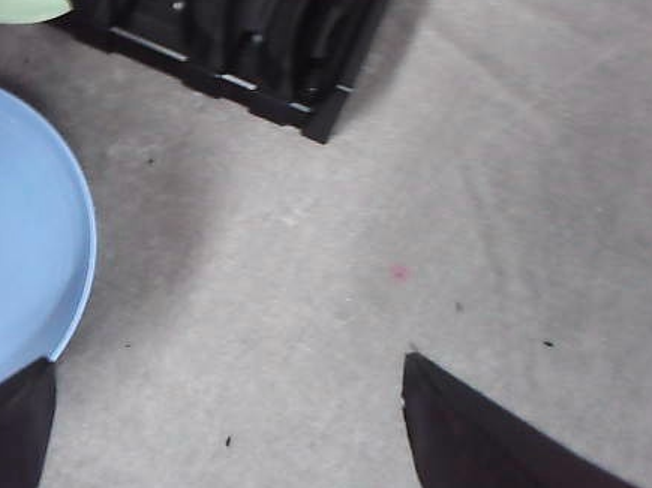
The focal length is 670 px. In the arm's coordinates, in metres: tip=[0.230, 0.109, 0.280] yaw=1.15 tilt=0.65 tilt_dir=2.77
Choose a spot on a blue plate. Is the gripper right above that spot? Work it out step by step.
Blue plate: pixel (23, 181)
Going straight down, the gripper lands at: (241, 400)
Error right in the picture: about -0.123 m
Error up in the picture: about 0.119 m
Picture right, in the arm's axes = (cos(yaw), sin(yaw)) = (cos(1.15), sin(1.15)) = (0.408, 0.913)
Picture up, in the arm's axes = (-sin(yaw), cos(yaw)) = (-0.913, 0.408)
Move = error right * picture right + error up * picture up = -0.123 * (0.408, 0.913) + 0.119 * (-0.913, 0.408) = (-0.159, -0.064) m
New position = tip + move = (0.230, 0.109) + (-0.159, -0.064) = (0.071, 0.045) m
Length of the move = sqrt((-0.159)^2 + (-0.064)^2) = 0.171 m
Lined up (within 0.02 m)? 0.171 >= 0.02, so no
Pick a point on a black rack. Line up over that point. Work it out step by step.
Black rack: pixel (252, 5)
Going straight down, the gripper lands at: (241, 400)
Error right in the picture: about 0.007 m
Error up in the picture: about 0.224 m
Picture right, in the arm's axes = (cos(yaw), sin(yaw)) = (cos(1.15), sin(1.15)) = (0.408, 0.913)
Picture up, in the arm's axes = (-sin(yaw), cos(yaw)) = (-0.913, 0.408)
Move = error right * picture right + error up * picture up = 0.007 * (0.408, 0.913) + 0.224 * (-0.913, 0.408) = (-0.202, 0.098) m
New position = tip + move = (0.230, 0.109) + (-0.202, 0.098) = (0.028, 0.207) m
Length of the move = sqrt((-0.202)^2 + 0.098^2) = 0.225 m
Lined up to begin with (within 0.02 m)? 0.225 >= 0.02, so no
